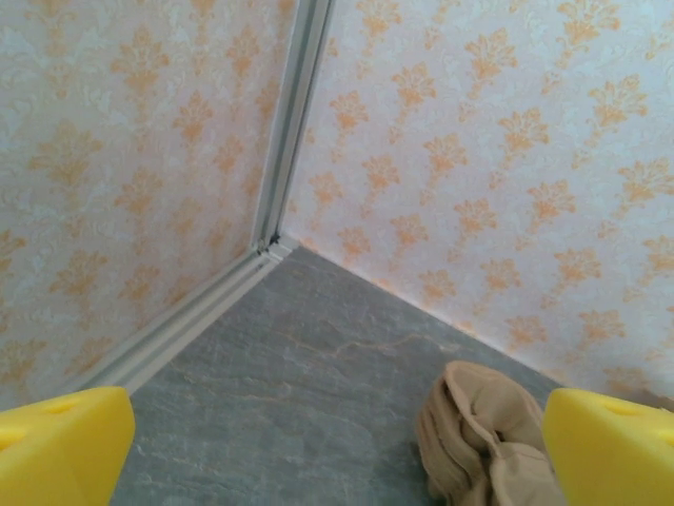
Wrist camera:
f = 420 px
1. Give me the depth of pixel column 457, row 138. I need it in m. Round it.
0.53 m
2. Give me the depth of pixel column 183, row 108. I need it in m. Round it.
0.41 m
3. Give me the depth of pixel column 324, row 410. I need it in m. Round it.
0.45 m
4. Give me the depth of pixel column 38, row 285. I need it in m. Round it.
0.35 m
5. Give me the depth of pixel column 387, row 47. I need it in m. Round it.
0.52 m
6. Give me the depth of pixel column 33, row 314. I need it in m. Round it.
0.36 m
